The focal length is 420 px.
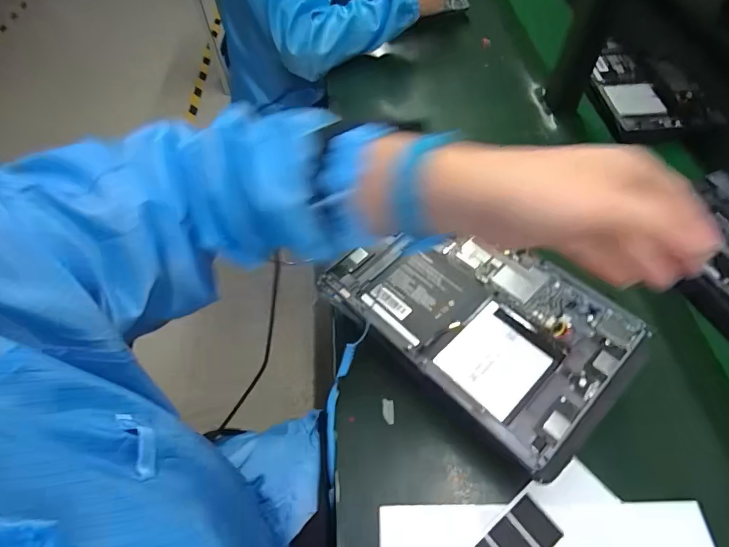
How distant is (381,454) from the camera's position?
0.405 m

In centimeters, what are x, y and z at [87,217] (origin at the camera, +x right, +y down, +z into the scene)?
(-16.3, -3.3, 24.7)

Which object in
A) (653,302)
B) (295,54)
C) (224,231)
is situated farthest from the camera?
(295,54)

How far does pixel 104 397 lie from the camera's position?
0.789ft

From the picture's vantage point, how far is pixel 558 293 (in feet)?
1.287

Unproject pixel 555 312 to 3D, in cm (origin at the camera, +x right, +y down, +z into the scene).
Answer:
(17.5, 3.6, 38.4)

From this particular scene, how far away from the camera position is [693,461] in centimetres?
48.6

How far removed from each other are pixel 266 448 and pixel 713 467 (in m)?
0.530

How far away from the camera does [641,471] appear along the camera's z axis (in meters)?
0.512

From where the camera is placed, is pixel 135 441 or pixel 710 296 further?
pixel 710 296

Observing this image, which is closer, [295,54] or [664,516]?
[664,516]

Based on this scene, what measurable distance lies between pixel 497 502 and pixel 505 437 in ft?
0.276

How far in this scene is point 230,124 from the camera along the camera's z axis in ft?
0.953

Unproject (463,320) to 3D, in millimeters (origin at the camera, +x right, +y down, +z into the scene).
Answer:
(91, 43, 382)

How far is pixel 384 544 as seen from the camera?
0.357m

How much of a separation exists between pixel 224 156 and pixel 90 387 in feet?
0.538

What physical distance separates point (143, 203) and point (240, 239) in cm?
7.5

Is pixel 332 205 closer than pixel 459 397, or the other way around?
pixel 332 205

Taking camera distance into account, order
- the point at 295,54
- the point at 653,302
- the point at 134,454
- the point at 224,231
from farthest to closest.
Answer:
the point at 295,54, the point at 653,302, the point at 224,231, the point at 134,454

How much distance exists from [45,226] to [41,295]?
4.0cm

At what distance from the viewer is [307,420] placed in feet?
1.994

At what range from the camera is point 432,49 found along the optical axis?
0.869m

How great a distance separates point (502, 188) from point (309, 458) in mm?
466
